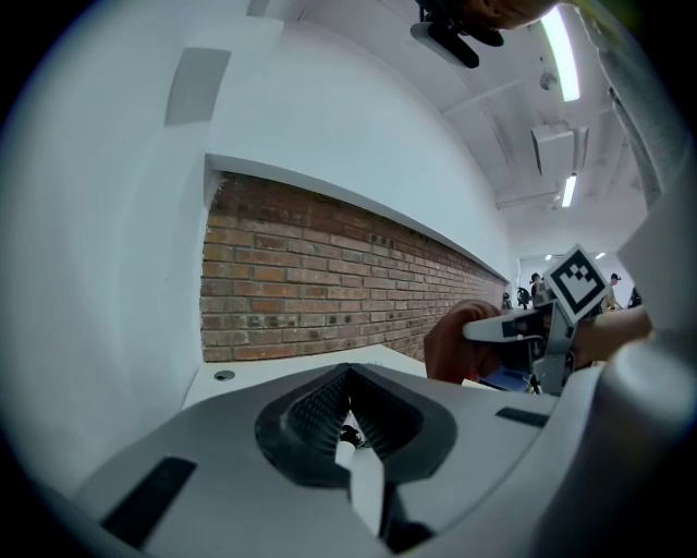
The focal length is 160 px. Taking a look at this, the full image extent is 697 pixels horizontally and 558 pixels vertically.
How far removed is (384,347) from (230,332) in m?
0.707

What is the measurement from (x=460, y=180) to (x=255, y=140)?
1.727 m

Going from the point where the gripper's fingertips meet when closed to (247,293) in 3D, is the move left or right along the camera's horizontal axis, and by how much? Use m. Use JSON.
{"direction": "left", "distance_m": 0.371}

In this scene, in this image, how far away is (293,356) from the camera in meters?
0.620

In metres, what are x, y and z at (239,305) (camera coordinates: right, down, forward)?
(-0.390, 0.087, 0.522)

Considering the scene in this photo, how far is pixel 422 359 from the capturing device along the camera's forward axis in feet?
3.647

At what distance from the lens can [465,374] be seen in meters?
0.194

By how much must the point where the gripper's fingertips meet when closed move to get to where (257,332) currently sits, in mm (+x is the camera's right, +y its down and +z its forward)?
(-345, 139, 442)

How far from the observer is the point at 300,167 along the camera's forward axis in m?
0.489

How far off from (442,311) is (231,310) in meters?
1.428

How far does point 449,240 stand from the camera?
1.074m

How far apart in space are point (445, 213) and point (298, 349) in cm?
126.2

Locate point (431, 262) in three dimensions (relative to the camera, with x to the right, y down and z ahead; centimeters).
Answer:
(63.1, -14.5, 117.2)

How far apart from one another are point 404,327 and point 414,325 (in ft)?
0.341

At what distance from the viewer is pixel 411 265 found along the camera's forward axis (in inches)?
40.51

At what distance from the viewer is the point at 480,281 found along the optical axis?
1.922m

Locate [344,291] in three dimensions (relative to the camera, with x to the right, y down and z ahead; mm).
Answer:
(-18, 48, 757)

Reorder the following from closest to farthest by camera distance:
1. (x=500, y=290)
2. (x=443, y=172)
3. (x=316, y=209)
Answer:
(x=316, y=209), (x=443, y=172), (x=500, y=290)

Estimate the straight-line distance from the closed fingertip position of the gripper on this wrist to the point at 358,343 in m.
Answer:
0.734

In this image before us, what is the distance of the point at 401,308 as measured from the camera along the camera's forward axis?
38.22 inches

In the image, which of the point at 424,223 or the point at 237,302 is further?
the point at 424,223

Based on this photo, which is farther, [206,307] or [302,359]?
[302,359]

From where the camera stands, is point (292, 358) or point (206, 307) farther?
point (292, 358)

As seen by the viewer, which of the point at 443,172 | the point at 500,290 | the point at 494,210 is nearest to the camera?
the point at 443,172

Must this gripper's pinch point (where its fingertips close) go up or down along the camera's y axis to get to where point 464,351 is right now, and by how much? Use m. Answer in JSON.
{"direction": "down", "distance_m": 0.048}

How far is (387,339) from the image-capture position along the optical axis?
90.6 cm

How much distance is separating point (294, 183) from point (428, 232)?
85.0cm
